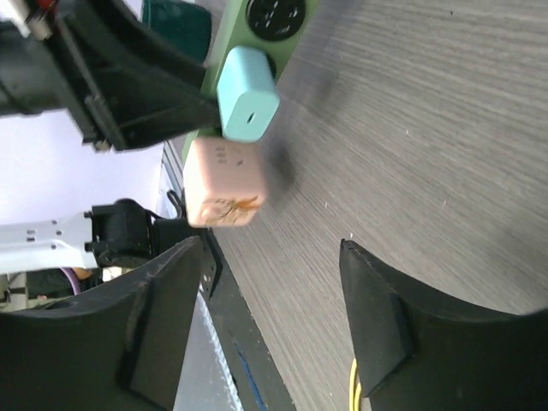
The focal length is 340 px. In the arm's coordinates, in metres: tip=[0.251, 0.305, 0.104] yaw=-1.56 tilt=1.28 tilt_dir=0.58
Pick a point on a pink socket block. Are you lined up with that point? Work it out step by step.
Pink socket block: pixel (223, 173)
Spot straight below the gripper: (404, 241)
Gap right in the image ≈ -0.106 m
Gap up in the image ≈ 0.047 m
Image right, in the arm's axes = (cos(yaw), sin(yaw)) = (cos(-1.56), sin(-1.56)) = (0.011, -1.000)
Image up, in the arm's axes = (-sin(yaw), cos(yaw)) = (1.000, 0.011)
Move = gap right × image right + gap up × image up = -0.106 × (0.011, -1.000) + 0.047 × (1.000, 0.011) = (0.046, 0.107) m
Goal = tip + move = (0.251, 0.305) + (0.046, 0.107) = (0.297, 0.412) m
Distance to move = √(0.046² + 0.107²) = 0.116 m
Lined up (within 0.02 m)? 0.116 ≥ 0.02, so no
